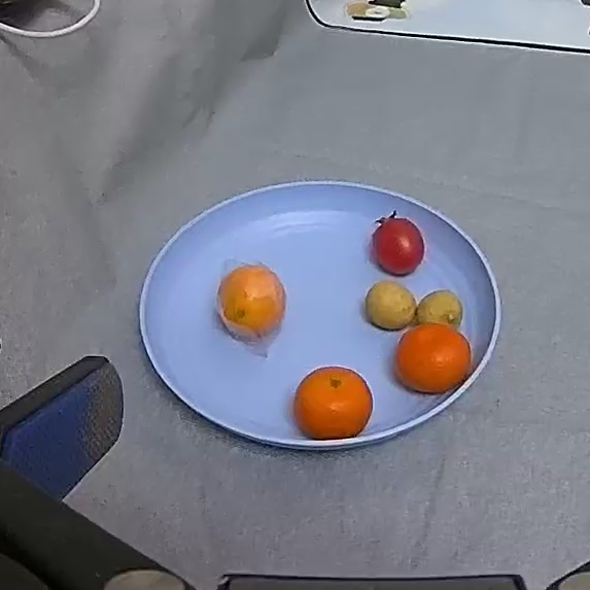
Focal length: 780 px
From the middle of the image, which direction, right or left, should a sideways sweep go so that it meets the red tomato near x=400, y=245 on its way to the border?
right
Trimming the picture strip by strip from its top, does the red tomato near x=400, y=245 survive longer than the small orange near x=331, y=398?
no
